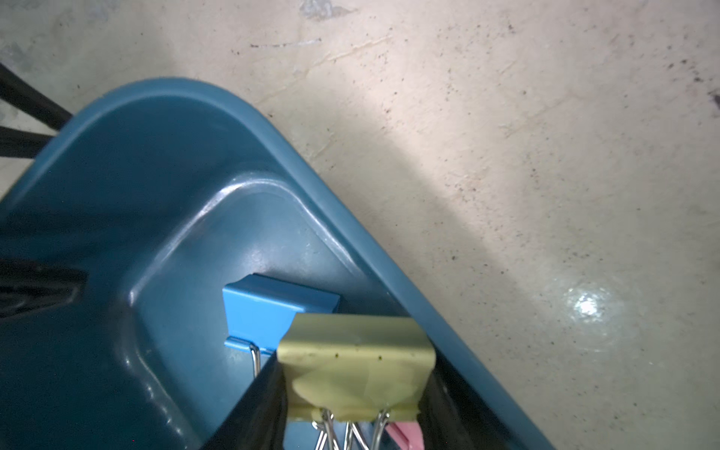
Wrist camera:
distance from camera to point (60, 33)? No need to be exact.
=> approximately 6 inches
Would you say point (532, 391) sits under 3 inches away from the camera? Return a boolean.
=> false
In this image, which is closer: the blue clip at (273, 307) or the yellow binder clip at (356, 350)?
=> the yellow binder clip
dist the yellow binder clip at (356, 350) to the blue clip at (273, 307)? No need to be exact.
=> approximately 2 inches
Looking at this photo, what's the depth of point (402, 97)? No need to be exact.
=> approximately 5 inches
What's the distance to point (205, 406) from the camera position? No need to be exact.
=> approximately 5 inches
